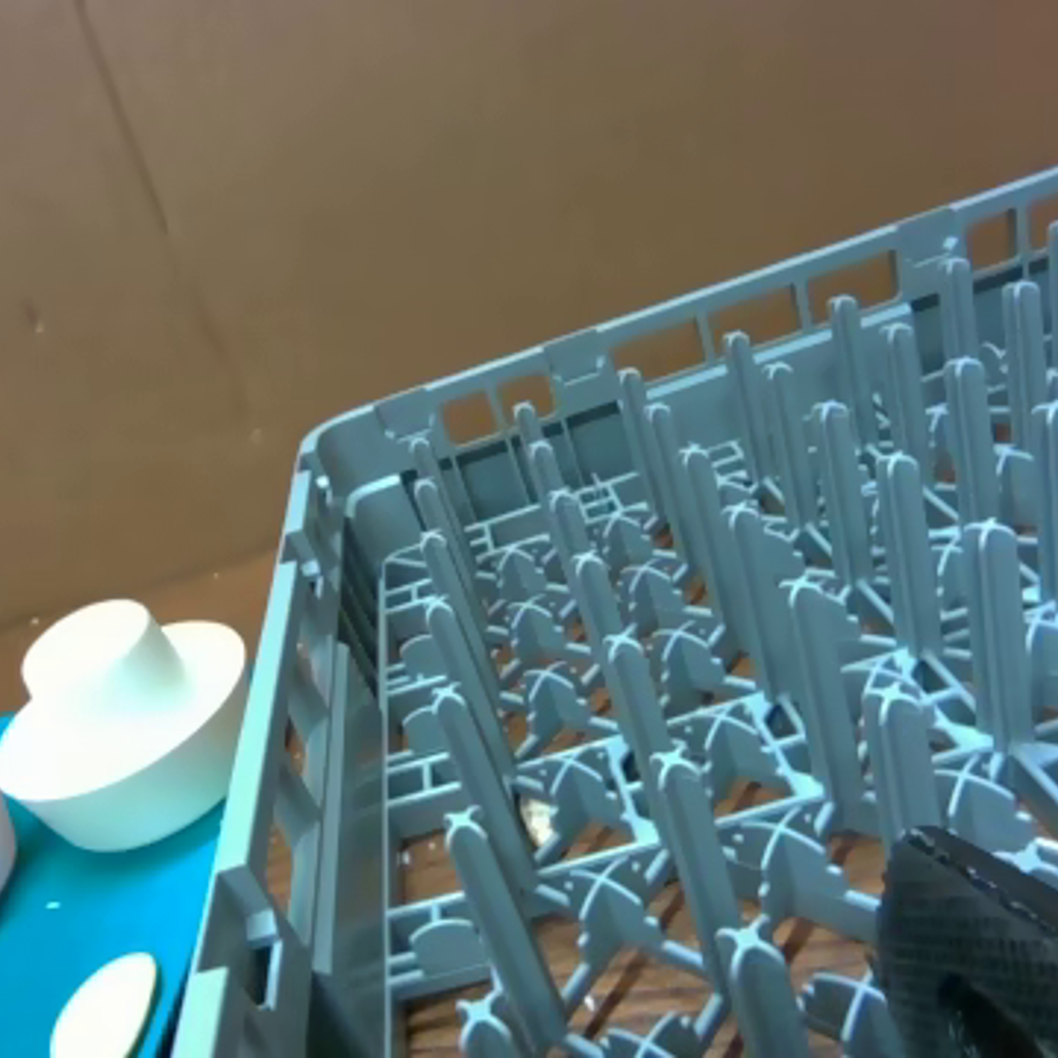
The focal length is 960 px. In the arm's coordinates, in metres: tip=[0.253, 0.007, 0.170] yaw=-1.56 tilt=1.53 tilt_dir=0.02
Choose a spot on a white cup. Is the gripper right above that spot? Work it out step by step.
White cup: pixel (95, 653)
Where the gripper would land: below the picture
Offset right in the picture ~ -0.185 m
Offset up in the picture ~ 0.266 m
Picture right, in the arm's axes = (cos(yaw), sin(yaw)) = (cos(-1.56), sin(-1.56)) = (0.011, -1.000)
Picture up, in the arm's axes = (-sin(yaw), cos(yaw)) = (1.000, 0.011)
Move = offset right * picture right + offset up * picture up = -0.185 * (0.011, -1.000) + 0.266 * (1.000, 0.011) = (0.264, 0.188) m
Target = tip + move = (0.253, 0.007) + (0.264, 0.188) = (0.517, 0.195) m
Length of the move = sqrt(0.264**2 + 0.188**2) = 0.324 m
Lined up (within 0.02 m)? 0.324 >= 0.02, so no
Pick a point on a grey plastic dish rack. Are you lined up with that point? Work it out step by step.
Grey plastic dish rack: pixel (812, 589)
Where the gripper would land: below the picture
Offset right in the picture ~ 0.083 m
Offset up in the picture ~ 0.165 m
Picture right, in the arm's axes = (cos(yaw), sin(yaw)) = (cos(-1.56), sin(-1.56)) = (0.011, -1.000)
Picture up, in the arm's axes = (-sin(yaw), cos(yaw)) = (1.000, 0.011)
Move = offset right * picture right + offset up * picture up = 0.083 * (0.011, -1.000) + 0.165 * (1.000, 0.011) = (0.166, -0.081) m
Target = tip + move = (0.253, 0.007) + (0.166, -0.081) = (0.419, -0.074) m
Length of the move = sqrt(0.166**2 + (-0.081)**2) = 0.185 m
Lined up (within 0.02 m)? 0.185 >= 0.02, so no
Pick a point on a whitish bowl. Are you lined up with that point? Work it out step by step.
Whitish bowl: pixel (133, 771)
Where the gripper would land: below the picture
Offset right in the picture ~ -0.175 m
Offset up in the picture ~ 0.230 m
Picture right, in the arm's axes = (cos(yaw), sin(yaw)) = (cos(-1.56), sin(-1.56)) = (0.011, -1.000)
Picture up, in the arm's axes = (-sin(yaw), cos(yaw)) = (1.000, 0.011)
Move = offset right * picture right + offset up * picture up = -0.175 * (0.011, -1.000) + 0.230 * (1.000, 0.011) = (0.228, 0.178) m
Target = tip + move = (0.253, 0.007) + (0.228, 0.178) = (0.481, 0.185) m
Length of the move = sqrt(0.228**2 + 0.178**2) = 0.289 m
Lined up (within 0.02 m)? 0.289 >= 0.02, so no
